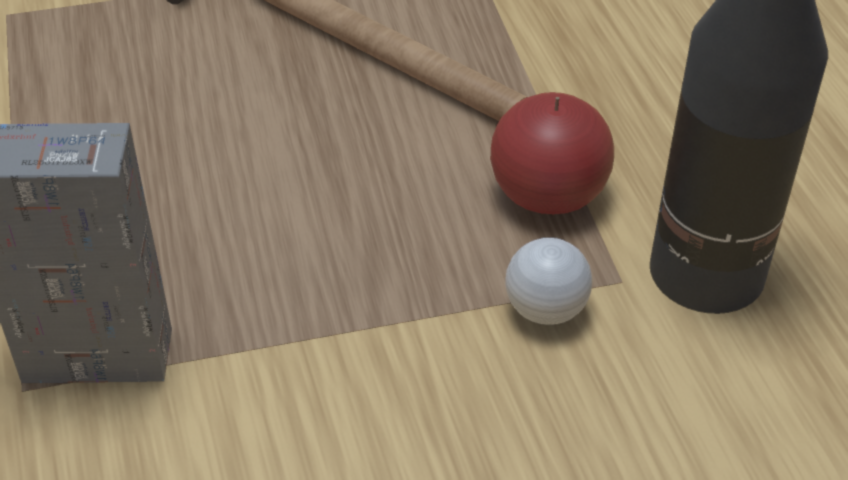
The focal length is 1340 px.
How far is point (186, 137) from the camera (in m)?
0.971
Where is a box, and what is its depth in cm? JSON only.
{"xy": [78, 257], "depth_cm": 73.5}
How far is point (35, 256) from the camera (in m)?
0.734
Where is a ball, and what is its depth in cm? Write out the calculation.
Pixel: (548, 281)
Endpoints: (518, 250), (579, 311)
Apparent size = √((579 - 518)² + (311 - 250)²) = 86 px
True size ≈ 5.3 cm
Depth = focal length · true size / apparent size = 1340 · 5.3 / 86 = 82.6 cm
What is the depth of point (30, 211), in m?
0.709
